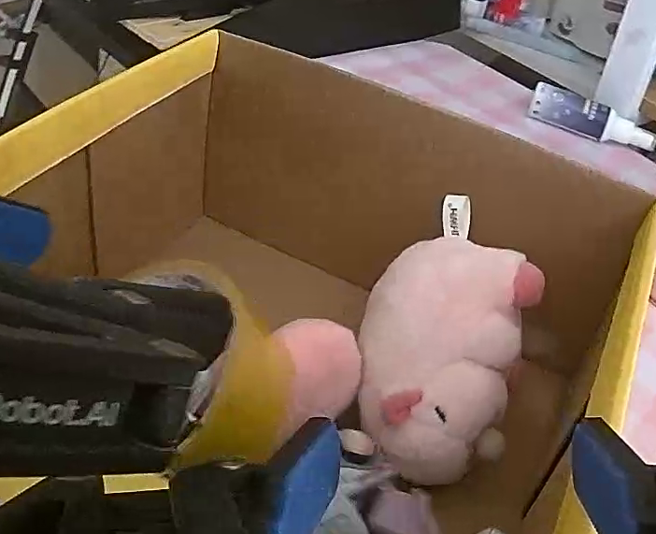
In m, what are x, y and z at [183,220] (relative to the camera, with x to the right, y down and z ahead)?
(-0.083, -0.026, 0.396)

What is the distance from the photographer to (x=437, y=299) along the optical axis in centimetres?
28.5

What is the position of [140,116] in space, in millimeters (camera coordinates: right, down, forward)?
(-89, -69, 315)

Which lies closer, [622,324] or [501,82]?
[622,324]

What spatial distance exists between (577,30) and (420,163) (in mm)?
545

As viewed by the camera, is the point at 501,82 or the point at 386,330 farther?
the point at 501,82

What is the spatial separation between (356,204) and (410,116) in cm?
5.8

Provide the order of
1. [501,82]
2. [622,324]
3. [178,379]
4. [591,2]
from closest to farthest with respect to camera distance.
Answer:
[178,379], [622,324], [501,82], [591,2]

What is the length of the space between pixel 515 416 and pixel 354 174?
143mm

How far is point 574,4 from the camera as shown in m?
0.747

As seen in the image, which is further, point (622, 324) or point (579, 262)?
point (579, 262)

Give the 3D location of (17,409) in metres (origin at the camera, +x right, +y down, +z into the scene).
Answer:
(-0.044, 0.020, 0.090)

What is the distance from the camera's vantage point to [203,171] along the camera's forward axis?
1.292 feet

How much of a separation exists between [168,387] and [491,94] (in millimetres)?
571

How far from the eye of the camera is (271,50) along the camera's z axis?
1.101 ft

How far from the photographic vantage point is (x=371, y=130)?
0.330 meters

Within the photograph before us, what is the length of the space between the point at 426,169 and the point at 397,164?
0.015m

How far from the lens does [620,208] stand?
0.942ft

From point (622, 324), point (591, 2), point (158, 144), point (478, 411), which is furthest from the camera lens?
point (591, 2)

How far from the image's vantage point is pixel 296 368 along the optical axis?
0.896 feet

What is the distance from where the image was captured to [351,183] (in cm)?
35.0

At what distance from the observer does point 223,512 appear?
3.23 inches

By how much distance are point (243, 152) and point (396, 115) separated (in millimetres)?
96
